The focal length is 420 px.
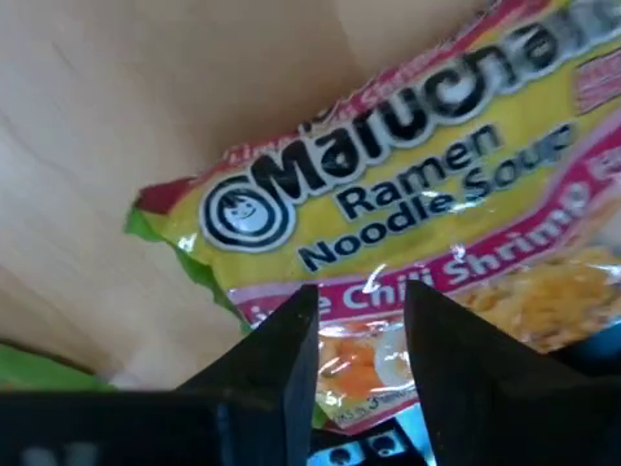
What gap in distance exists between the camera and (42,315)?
16.3 centimetres

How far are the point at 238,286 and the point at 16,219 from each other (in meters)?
0.081

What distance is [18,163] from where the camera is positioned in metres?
0.126

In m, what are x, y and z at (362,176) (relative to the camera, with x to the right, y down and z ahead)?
(0.013, -0.014, 0.101)

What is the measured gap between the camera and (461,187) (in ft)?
0.340

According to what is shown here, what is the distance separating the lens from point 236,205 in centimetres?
10.6

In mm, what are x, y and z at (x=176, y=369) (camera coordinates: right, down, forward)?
(-57, 58, 180)

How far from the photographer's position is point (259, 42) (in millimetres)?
106

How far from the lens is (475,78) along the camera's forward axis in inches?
3.67

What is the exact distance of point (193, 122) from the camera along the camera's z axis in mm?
119

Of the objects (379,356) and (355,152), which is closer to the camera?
(355,152)

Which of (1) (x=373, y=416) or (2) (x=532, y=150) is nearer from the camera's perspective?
(2) (x=532, y=150)

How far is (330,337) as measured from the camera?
0.400ft

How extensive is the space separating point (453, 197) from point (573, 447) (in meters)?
0.071

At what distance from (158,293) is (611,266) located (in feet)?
0.485

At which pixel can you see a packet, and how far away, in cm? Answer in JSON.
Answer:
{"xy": [450, 220], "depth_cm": 10.8}

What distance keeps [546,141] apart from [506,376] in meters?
0.065

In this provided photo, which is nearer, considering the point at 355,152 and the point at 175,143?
the point at 355,152
